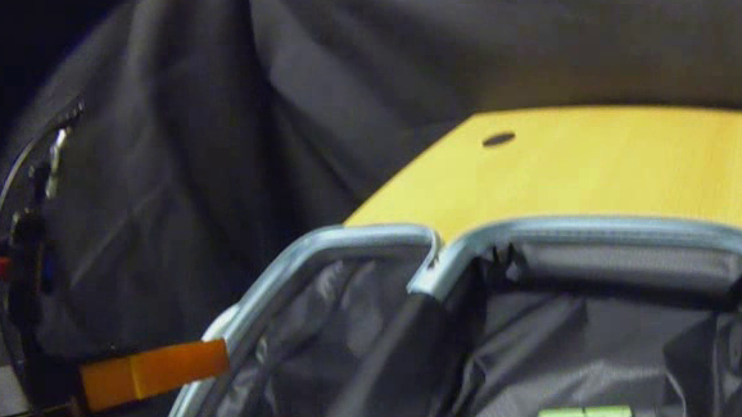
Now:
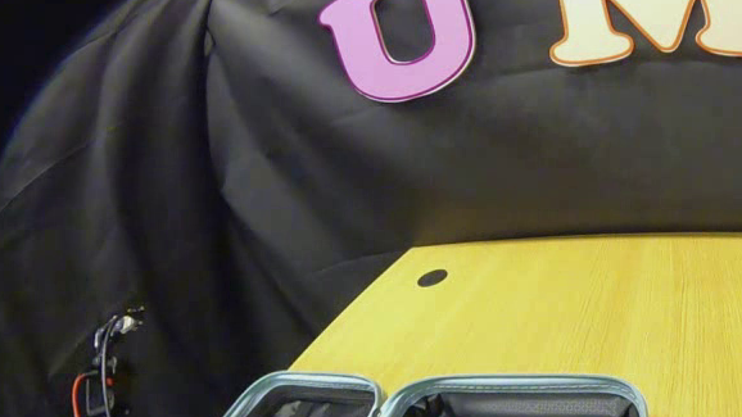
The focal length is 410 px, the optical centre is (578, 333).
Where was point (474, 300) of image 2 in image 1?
[546, 160]
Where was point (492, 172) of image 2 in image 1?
[573, 38]
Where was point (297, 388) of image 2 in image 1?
[340, 248]
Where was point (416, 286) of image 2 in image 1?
[479, 148]
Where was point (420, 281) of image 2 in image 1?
[484, 143]
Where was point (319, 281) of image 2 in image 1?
[371, 155]
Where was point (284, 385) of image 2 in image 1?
[326, 247]
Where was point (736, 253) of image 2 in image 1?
out of view
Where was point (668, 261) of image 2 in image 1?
out of view
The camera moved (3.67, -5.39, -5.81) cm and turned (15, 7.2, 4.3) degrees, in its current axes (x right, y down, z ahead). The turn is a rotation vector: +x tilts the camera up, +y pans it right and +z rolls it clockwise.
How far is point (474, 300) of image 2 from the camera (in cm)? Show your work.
Match in image 1: (546, 160)
Lens distortion: too large to triangulate
Estimated depth ≈ 57.8 cm
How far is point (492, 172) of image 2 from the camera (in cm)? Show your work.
Match in image 1: (573, 38)
Lens distortion: too large to triangulate
Estimated depth ≈ 60.7 cm
